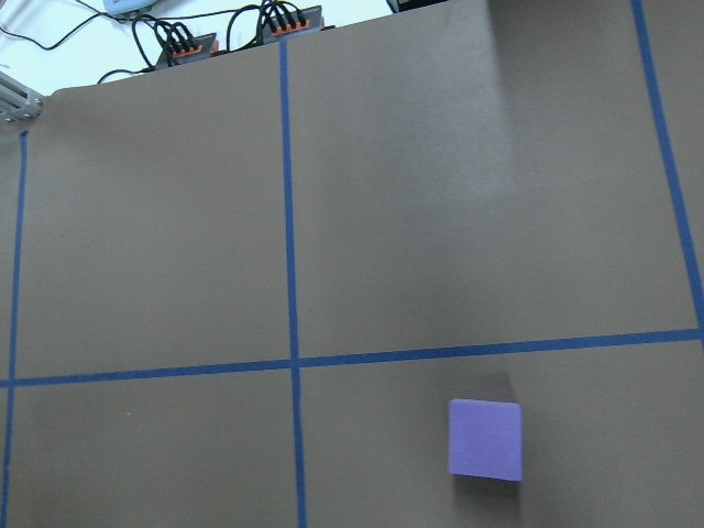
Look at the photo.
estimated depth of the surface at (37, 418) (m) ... 0.636
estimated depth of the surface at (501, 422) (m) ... 0.438
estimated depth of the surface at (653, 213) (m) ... 0.493
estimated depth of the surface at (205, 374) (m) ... 0.587
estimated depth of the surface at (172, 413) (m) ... 0.589
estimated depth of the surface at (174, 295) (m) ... 0.618
